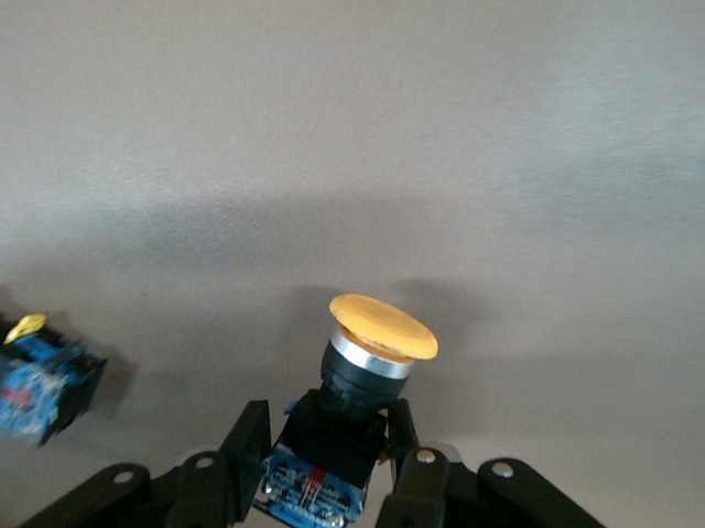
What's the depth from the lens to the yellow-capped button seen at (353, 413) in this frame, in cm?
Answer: 14.0 cm
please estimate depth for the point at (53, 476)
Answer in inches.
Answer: 8.5 in
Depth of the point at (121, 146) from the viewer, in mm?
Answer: 185 mm
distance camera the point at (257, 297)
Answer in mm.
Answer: 187 mm
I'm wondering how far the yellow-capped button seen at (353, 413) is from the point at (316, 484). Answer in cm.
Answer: 2.5 cm
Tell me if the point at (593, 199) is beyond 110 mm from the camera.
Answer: yes
